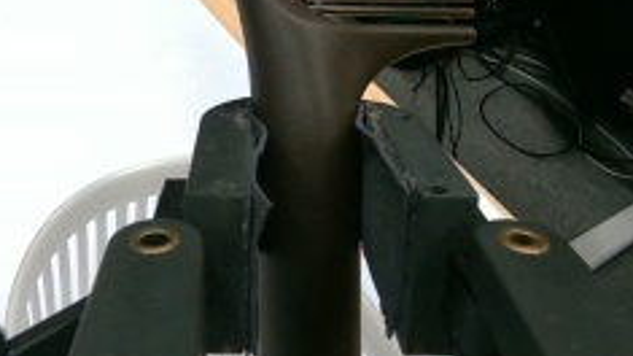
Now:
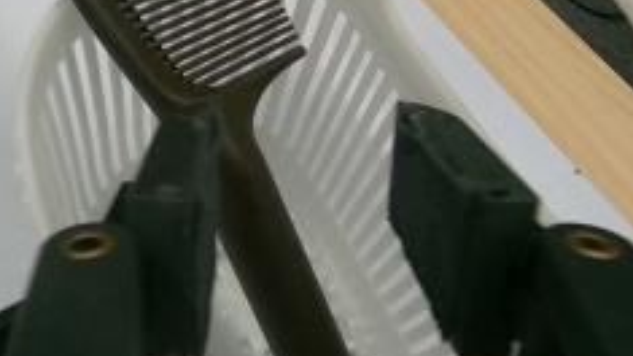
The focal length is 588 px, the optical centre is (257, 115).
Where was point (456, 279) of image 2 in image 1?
on the gripper
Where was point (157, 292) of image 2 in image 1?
on the gripper
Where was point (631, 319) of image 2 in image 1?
on the gripper
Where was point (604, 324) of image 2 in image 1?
on the gripper
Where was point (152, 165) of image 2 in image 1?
on the gripper
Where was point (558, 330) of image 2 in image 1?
on the gripper
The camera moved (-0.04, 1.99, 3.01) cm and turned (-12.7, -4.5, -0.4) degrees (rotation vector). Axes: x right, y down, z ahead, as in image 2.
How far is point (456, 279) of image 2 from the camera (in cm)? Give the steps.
Same point in image 1: it moves with the camera, so can't triangulate
Depth by eye: about 7.5 cm
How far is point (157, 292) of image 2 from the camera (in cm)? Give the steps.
Same point in image 1: it moves with the camera, so can't triangulate
Depth by eye: about 7.2 cm
